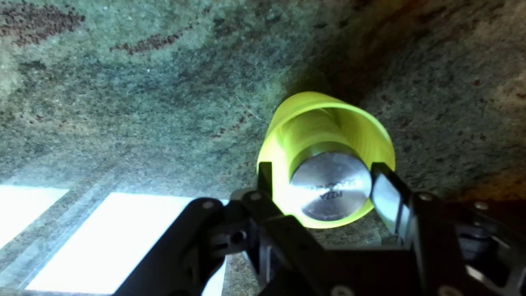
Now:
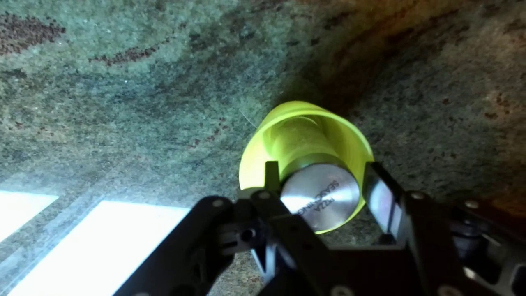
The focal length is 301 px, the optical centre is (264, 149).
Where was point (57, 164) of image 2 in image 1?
[80, 157]
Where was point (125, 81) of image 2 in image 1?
[147, 70]
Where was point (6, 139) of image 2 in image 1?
[27, 133]
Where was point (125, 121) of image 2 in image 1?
[148, 112]
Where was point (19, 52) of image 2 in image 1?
[37, 42]
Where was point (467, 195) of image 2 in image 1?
[495, 178]
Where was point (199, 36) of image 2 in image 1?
[223, 21]
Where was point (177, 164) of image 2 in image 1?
[202, 154]
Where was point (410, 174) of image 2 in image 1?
[438, 157]
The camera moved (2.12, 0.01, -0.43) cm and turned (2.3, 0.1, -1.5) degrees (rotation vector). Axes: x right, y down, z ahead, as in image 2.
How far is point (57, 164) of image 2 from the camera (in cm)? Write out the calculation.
In image 1: (80, 157)
Lens distortion: small
Corrected for the turn = (80, 157) rotated by (-2.3, -0.1, 1.5) degrees = (79, 164)
Shift in x = 79 - 57 = 22 px
Pixels from centre = 79 - 264 = -185 px
Depth = (focal length * move right - pixels from centre * move ahead) / shift = (301 * 2.12 - (-185) * (-0.43)) / 22 = (638.12 - 79.55) / 22 = 558.57 / 22 = 25.4 cm
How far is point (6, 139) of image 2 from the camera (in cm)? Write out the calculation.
In image 1: (27, 133)
Lens distortion: small
Corrected for the turn = (27, 133) rotated by (-2.3, -0.1, 1.5) degrees = (27, 139)
Shift in x = 27 - 6 = 21 px
Pixels from centre = 27 - 264 = -237 px
Depth = (focal length * move right - pixels from centre * move ahead) / shift = (301 * 2.12 - (-237) * (-0.43)) / 21 = (638.12 - 101.91) / 21 = 536.21 / 21 = 25.5 cm
